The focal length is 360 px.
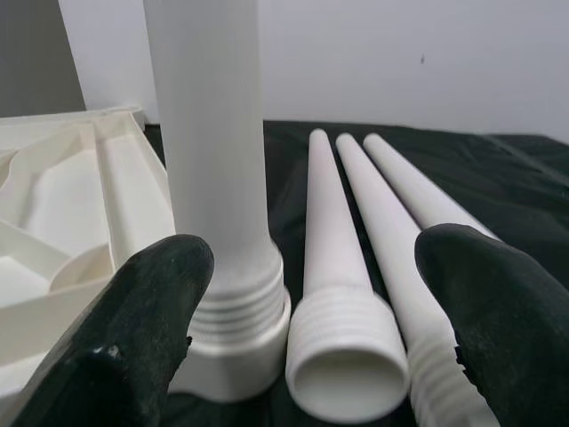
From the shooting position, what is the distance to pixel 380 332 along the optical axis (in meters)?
0.144

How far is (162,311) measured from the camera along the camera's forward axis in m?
0.070

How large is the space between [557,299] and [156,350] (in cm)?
7.1

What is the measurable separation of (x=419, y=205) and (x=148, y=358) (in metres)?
0.261

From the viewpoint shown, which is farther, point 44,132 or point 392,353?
point 44,132

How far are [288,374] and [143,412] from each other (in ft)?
0.303

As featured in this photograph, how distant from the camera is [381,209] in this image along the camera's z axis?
10.68 inches

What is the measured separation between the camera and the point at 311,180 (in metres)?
0.349

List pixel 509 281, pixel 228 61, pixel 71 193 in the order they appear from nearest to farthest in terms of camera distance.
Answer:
1. pixel 509 281
2. pixel 228 61
3. pixel 71 193

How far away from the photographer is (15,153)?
45.4 centimetres

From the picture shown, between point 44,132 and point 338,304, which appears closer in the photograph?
point 338,304

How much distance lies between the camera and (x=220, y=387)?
154 mm

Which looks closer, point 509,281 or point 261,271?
point 509,281

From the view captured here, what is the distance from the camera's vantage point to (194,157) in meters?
0.120

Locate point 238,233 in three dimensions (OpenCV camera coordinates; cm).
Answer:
(-1.7, 0.9, 13.4)

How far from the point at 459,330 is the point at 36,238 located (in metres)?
0.268

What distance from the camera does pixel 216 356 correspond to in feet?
0.495

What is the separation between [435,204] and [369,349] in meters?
0.173

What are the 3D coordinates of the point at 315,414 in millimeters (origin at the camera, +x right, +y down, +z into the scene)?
(13, 84, 148)

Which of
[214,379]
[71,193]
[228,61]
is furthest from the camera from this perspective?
[71,193]

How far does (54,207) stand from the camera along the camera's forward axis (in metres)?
0.333

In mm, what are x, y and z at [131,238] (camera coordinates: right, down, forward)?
(-117, 23, 276)

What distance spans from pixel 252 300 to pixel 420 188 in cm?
21.5
